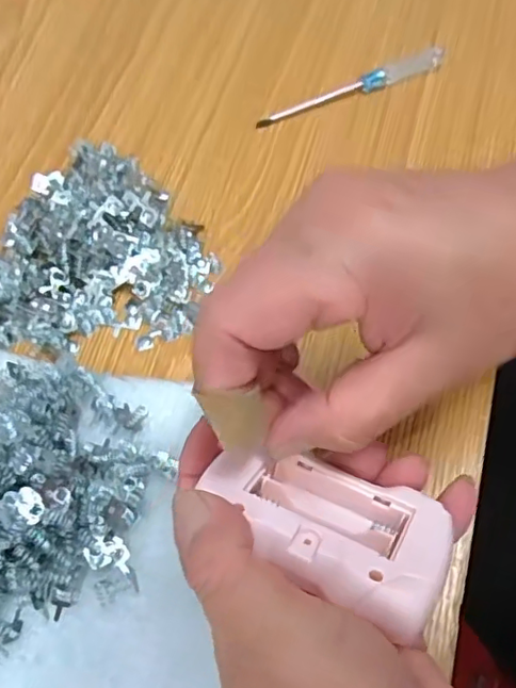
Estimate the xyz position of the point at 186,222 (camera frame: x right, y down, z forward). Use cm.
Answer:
(-3.8, -6.5, 35.7)

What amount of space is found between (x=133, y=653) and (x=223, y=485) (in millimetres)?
87

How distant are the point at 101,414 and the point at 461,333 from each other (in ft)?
0.56

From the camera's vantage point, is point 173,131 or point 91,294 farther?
point 173,131

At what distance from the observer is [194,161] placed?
382 mm

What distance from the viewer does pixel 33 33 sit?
0.44 m

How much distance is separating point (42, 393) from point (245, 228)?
5.53 inches

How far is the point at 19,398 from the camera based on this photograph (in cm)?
27.9

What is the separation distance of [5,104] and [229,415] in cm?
31.0

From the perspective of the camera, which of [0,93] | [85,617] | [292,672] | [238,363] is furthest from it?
[0,93]

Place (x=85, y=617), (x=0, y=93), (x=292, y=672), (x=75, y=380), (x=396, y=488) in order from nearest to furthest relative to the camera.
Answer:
(x=292, y=672)
(x=396, y=488)
(x=85, y=617)
(x=75, y=380)
(x=0, y=93)

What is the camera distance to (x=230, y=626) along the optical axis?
0.16 m

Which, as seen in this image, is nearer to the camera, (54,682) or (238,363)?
(238,363)

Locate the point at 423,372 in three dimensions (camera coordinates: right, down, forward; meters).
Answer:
(0.050, 0.009, 0.186)

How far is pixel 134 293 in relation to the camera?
1.068ft

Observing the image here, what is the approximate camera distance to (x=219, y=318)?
0.17 metres

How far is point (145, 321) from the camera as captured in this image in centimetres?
32.2

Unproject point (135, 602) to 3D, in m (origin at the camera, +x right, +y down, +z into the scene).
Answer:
(-0.049, 0.104, 0.246)

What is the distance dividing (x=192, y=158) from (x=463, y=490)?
9.93 inches

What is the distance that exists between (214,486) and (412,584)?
0.233ft

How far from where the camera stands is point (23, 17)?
0.45 meters

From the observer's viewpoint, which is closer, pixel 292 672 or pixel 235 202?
pixel 292 672

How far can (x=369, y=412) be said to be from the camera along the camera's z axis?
0.628 feet
